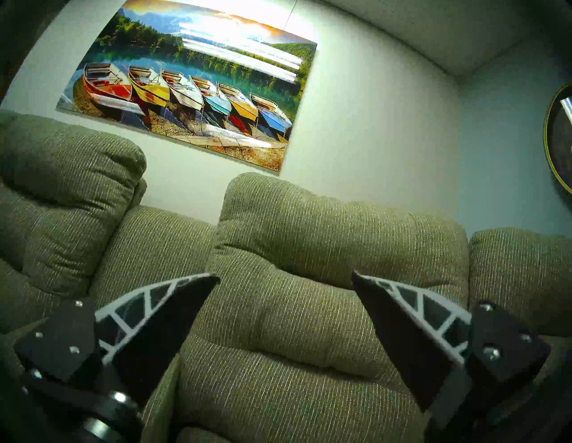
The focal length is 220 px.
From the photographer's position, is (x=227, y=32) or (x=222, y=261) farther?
(x=227, y=32)

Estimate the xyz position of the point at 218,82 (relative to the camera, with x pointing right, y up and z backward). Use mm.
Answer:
(-312, 654, -991)

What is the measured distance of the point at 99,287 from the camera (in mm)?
508

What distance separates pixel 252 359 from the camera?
1.524 ft

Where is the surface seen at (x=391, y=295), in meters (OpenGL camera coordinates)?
(0.042, -0.030, -0.080)

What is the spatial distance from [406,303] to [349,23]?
1729mm

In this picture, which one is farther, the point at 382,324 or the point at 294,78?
the point at 294,78

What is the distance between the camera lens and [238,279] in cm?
50.8

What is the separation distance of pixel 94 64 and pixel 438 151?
202.1 cm

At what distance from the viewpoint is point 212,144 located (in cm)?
96.9

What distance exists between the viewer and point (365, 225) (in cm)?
54.7

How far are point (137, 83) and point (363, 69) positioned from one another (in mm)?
1225

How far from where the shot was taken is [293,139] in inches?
41.69

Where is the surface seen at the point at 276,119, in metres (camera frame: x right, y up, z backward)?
(-0.029, 0.482, -1.043)

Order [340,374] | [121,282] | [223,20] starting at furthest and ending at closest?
[223,20] > [121,282] > [340,374]

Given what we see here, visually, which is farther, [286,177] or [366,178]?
[366,178]

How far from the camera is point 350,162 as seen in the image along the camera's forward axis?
3.659 ft

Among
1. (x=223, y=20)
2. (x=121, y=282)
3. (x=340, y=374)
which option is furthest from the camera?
(x=223, y=20)

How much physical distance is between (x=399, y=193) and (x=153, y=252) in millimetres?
1187

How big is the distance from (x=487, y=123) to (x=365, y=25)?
99.6 cm

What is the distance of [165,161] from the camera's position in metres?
0.92

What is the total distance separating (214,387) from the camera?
0.41 meters

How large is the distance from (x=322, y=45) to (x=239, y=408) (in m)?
1.60
